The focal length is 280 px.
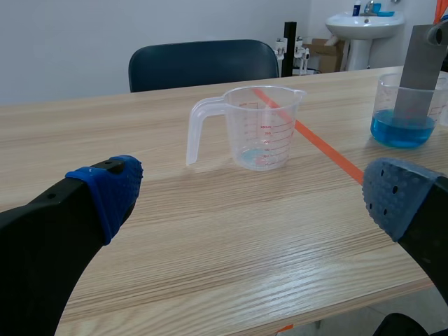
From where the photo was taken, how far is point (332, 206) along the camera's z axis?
0.29 m

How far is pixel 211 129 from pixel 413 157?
29.6 cm

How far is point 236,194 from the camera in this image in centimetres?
30.9

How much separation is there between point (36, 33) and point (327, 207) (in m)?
1.74

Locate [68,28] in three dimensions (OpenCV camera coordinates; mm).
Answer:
(-844, -775, 1458)

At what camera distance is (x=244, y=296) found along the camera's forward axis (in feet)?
0.67

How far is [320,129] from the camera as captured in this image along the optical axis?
17.57 inches

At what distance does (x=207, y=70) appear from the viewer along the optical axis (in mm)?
780

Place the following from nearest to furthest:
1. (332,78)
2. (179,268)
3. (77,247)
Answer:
1. (77,247)
2. (179,268)
3. (332,78)

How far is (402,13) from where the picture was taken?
84.25 inches

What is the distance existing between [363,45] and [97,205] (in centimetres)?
271.4

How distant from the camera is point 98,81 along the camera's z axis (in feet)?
5.43

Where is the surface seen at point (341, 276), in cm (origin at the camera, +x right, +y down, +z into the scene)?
(9.1, 8.2, 21.5)

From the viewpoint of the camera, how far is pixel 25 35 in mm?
1391

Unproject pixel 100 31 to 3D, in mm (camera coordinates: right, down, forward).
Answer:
(-706, -796, 1535)

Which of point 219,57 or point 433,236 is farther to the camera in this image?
point 219,57

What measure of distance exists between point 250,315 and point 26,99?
6.020ft

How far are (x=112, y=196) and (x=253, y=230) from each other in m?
0.18

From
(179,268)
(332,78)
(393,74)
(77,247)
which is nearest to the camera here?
(77,247)

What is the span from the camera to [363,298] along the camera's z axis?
20.0 centimetres

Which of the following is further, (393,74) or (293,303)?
(393,74)

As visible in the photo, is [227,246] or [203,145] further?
[203,145]

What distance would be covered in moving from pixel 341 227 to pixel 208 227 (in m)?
0.13
